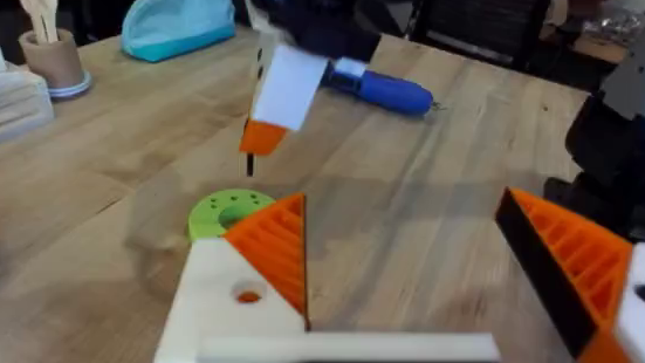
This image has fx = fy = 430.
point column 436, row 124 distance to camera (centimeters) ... 63.5
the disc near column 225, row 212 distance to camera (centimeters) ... 38.9
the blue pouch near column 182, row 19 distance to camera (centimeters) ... 67.6
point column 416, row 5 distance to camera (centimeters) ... 181.1
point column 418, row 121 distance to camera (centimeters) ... 63.3
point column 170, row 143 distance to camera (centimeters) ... 48.9
